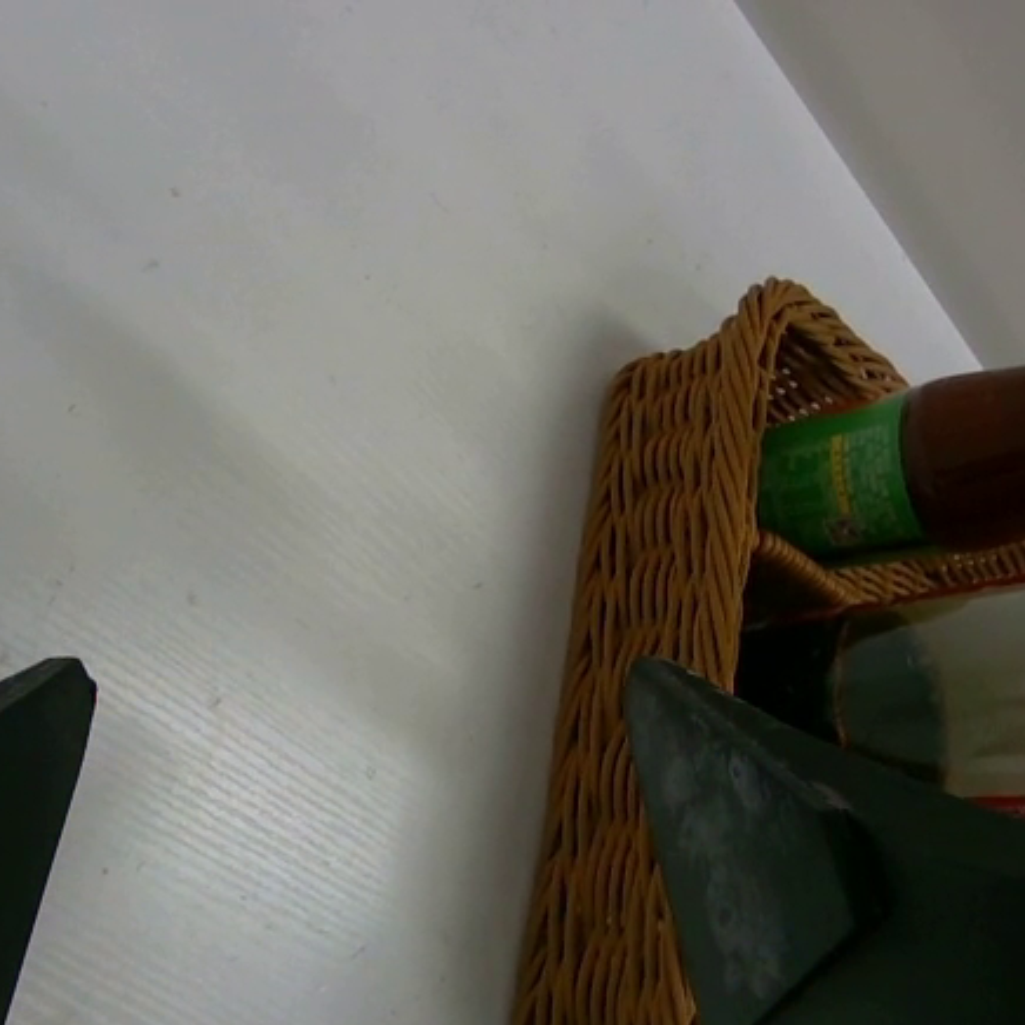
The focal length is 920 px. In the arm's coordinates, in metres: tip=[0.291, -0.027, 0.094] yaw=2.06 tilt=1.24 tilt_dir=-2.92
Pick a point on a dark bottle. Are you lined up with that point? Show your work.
Dark bottle: pixel (1002, 457)
Spot straight below the gripper: (146, 725)
Offset right in the image: about 0.187 m
Offset up in the image: about 0.072 m
Image right, in the arm's axes = (cos(yaw), sin(yaw)) = (cos(2.06), sin(2.06)) = (-0.470, 0.883)
Image up, in the arm's axes = (-sin(yaw), cos(yaw)) = (-0.883, -0.470)
Move = offset right * image right + offset up * image up = 0.187 * (-0.470, 0.883) + 0.072 * (-0.883, -0.470) = (-0.151, 0.131) m
New position = tip + move = (0.291, -0.027) + (-0.151, 0.131) = (0.140, 0.104) m
Length of the move = sqrt((-0.151)^2 + 0.131^2) = 0.200 m
Lined up (within 0.02 m)? 0.200 >= 0.02, so no
